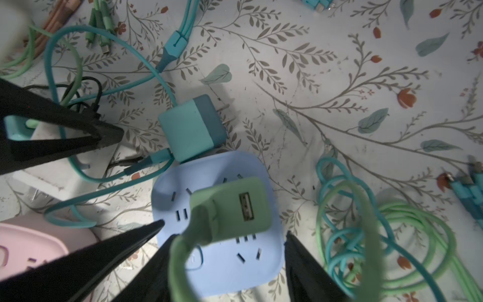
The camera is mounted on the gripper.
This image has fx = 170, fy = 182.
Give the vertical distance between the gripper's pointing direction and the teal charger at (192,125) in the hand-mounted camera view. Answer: You need 0.041m up.
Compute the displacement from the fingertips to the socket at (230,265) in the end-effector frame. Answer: To get to the socket at (230,265): 0.001m left, 0.045m down and 0.015m forward.
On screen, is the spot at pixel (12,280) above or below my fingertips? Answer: The spot at pixel (12,280) appears below the fingertips in the camera image.
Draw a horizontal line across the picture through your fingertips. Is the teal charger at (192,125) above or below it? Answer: The teal charger at (192,125) appears above the fingertips in the picture.
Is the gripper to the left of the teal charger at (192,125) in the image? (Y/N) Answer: N
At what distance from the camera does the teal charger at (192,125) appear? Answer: The camera is 0.137m from the teal charger at (192,125).
